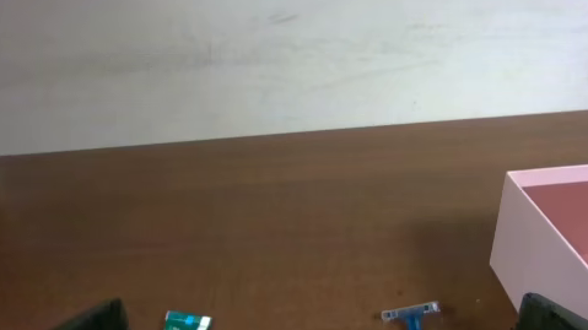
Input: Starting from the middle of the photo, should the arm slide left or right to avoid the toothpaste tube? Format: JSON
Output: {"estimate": "right"}
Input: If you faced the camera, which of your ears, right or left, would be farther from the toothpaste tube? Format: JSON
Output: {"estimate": "left"}
